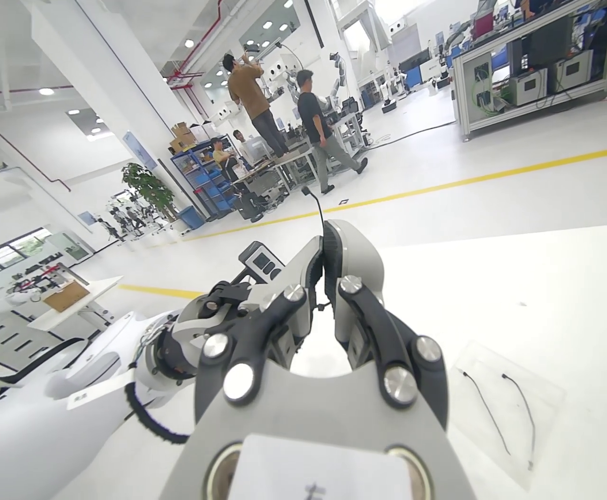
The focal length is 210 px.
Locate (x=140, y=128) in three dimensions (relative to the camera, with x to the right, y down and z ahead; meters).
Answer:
(-3.340, -1.956, 3.905)

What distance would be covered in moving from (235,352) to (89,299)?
2610 mm

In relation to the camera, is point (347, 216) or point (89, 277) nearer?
point (347, 216)

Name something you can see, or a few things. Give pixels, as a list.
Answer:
- clear plastic sheet (540, 426)
- thin black plastic zip tie (320, 213)

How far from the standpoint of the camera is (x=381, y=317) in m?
0.08

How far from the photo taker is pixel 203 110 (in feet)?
19.98

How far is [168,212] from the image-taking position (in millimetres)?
4736

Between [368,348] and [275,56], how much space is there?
524.9cm

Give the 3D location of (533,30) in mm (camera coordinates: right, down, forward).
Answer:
(2155, -2066, 2122)

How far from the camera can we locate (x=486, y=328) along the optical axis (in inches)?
13.11

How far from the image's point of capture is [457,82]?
2.44 m

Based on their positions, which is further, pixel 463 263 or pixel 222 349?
pixel 463 263

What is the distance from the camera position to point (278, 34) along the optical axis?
17.391ft

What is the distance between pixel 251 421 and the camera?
5.2 cm

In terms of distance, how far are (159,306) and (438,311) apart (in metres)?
2.97

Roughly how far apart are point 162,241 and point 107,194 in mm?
2087

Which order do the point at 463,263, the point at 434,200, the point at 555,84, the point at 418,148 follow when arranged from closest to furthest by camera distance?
the point at 463,263 → the point at 434,200 → the point at 555,84 → the point at 418,148

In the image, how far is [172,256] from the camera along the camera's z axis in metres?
3.88
